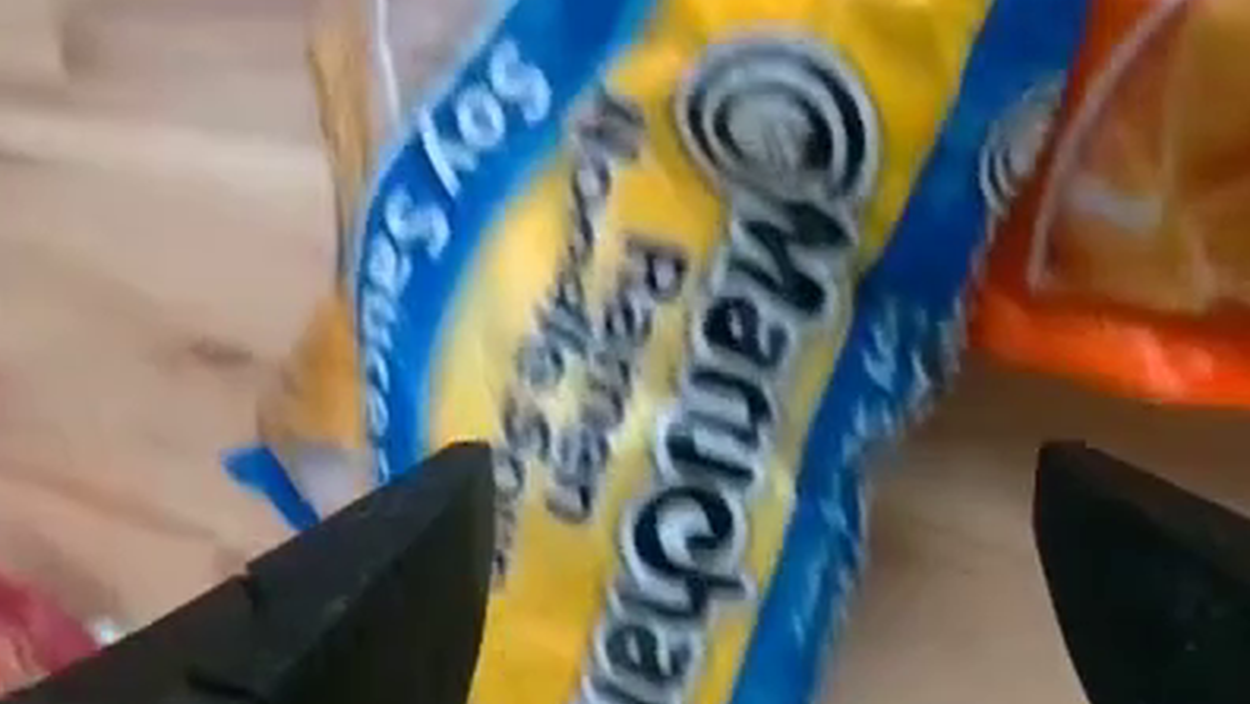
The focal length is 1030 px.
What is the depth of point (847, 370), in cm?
12.2
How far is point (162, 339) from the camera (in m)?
0.232
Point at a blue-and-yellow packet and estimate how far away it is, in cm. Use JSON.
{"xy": [696, 67], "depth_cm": 11.5}
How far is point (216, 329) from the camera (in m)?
0.224
